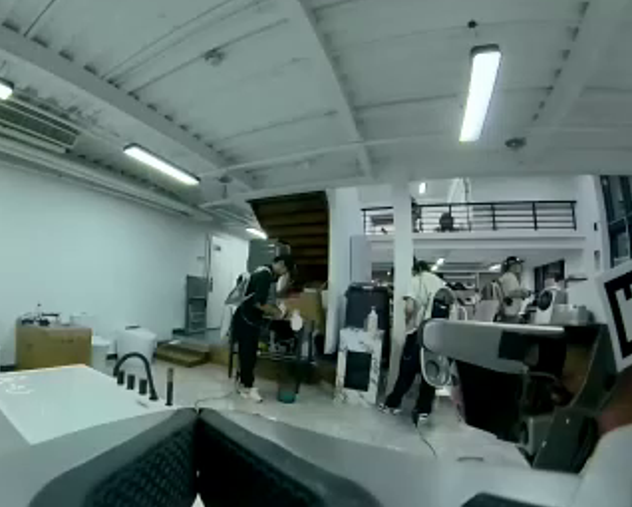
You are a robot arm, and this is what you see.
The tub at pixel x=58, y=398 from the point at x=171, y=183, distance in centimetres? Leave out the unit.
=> 376
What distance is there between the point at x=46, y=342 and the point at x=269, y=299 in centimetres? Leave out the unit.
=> 243
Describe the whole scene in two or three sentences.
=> This is a wide view of a white indoor workspace with a beamed ceiling and an upper level behind a dark railing. Several people are standing and appear busy around the middle and right of the room. Dark gripper parts and pale surfaces fill the foreground.
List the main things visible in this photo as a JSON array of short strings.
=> ["people", "ceiling lights", "staircase", "balcony railing", "white pillar", "cardboard box", "white table", "black curved spout"]
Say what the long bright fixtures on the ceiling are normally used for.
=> Lighting the room
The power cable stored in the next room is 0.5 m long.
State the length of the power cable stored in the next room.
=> 0.5 m
